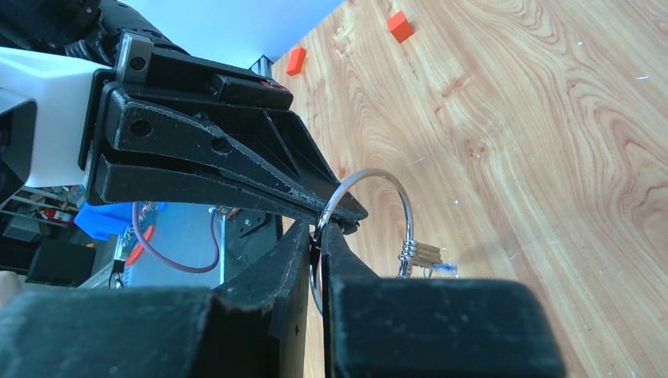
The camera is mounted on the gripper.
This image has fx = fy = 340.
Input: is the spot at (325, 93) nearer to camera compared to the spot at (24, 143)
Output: nope
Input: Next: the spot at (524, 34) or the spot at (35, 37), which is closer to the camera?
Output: Between the spot at (524, 34) and the spot at (35, 37), the one closer to the camera is the spot at (35, 37).
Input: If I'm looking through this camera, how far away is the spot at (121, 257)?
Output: The z-distance from the camera to the spot at (121, 257) is 32.0 inches.
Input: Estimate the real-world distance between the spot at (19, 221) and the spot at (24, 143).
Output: The segment joining the spot at (19, 221) and the spot at (24, 143) has a length of 161.2 inches.
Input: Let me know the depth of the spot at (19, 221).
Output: The camera's distance to the spot at (19, 221) comes out to 122.6 inches.
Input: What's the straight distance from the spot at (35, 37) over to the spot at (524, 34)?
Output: A string stretched from the spot at (35, 37) to the spot at (524, 34) would measure 15.9 inches.
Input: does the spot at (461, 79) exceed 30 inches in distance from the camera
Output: nope
